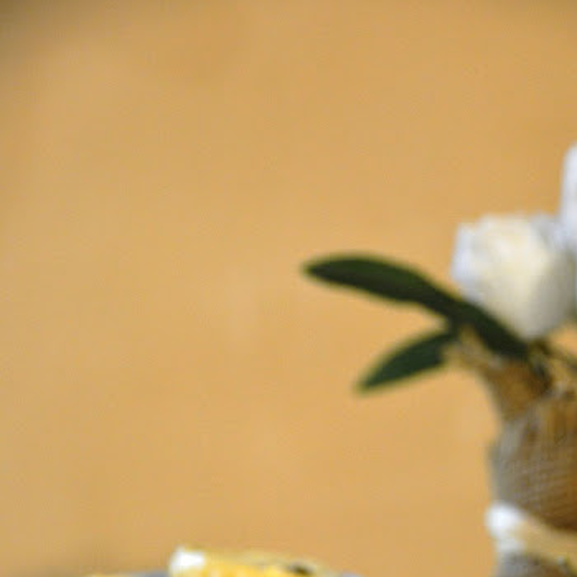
| physical length of the green leaf at (419, 295) (centimeters) | 9.8 |
